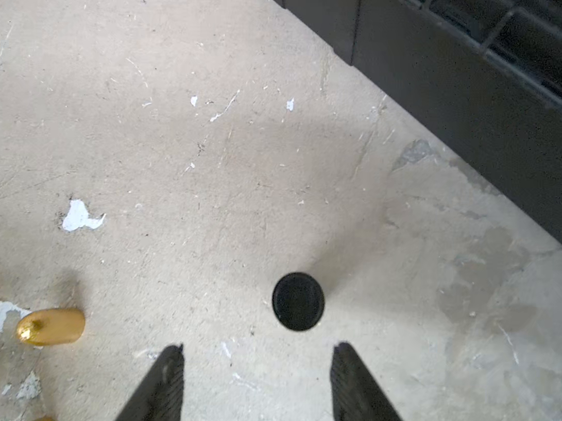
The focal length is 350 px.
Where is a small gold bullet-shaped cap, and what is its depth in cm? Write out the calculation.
Position in the image: (51, 327)
Opposite edges: (16, 330), (84, 323)
Size in pixels = sqrt((84 - 16)**2 + (330 - 323)**2) = 68 px
True size ~ 3.7 cm
Depth = focal length * true size / size in pixels = 350 * 3.7 / 68 = 19.0 cm
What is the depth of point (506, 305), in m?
0.187
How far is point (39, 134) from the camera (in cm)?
27.0
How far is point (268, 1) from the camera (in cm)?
27.9
